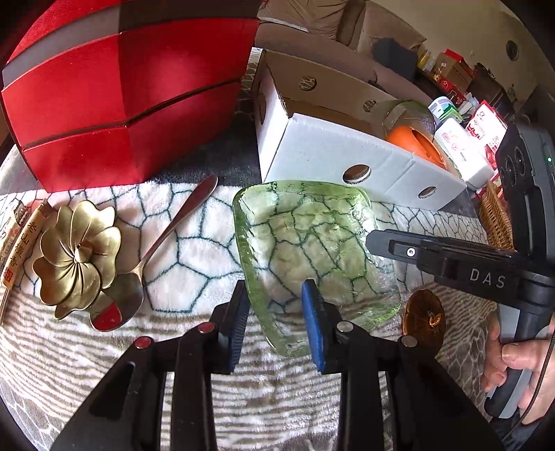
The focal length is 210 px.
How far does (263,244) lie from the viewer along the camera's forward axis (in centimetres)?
14.4

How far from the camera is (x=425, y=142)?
215mm

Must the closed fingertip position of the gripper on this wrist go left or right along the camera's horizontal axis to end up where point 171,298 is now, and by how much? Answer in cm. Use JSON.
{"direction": "left", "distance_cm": 6.1}

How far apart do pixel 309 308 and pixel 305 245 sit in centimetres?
6.4

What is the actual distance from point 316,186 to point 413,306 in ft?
0.42

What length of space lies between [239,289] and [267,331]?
0.03m

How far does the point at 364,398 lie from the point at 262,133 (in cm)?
18.2

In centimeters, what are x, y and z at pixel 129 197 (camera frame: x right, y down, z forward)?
(-10.8, -2.6, 12.9)

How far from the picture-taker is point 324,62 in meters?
0.73

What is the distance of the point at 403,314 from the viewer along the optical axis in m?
0.15

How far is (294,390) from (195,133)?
0.20 meters

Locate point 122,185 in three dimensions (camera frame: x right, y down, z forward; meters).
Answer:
(-0.119, -0.037, 0.132)

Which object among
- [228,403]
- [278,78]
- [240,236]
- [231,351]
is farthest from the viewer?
[278,78]

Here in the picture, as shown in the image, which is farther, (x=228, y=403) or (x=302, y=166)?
(x=302, y=166)

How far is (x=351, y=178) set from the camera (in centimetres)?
16.5

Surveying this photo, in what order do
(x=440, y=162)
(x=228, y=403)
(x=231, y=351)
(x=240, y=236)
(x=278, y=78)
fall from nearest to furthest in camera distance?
(x=231, y=351) < (x=228, y=403) < (x=240, y=236) < (x=440, y=162) < (x=278, y=78)

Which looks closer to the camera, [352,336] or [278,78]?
[352,336]

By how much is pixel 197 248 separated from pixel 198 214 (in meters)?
0.03

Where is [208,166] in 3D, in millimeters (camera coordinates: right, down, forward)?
(-55, -54, 162)

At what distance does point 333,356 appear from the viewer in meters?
0.07

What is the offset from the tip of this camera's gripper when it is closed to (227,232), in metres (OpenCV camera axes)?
(-0.033, -0.035, 0.009)

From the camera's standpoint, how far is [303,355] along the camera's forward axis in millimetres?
110

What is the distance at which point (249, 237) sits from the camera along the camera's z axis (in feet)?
0.47

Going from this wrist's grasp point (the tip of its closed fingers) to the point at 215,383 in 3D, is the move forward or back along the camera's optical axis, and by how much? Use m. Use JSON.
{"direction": "back", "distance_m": 0.037}

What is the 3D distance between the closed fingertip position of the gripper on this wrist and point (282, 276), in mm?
10

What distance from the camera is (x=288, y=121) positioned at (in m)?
0.11

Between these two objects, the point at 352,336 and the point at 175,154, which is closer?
the point at 352,336
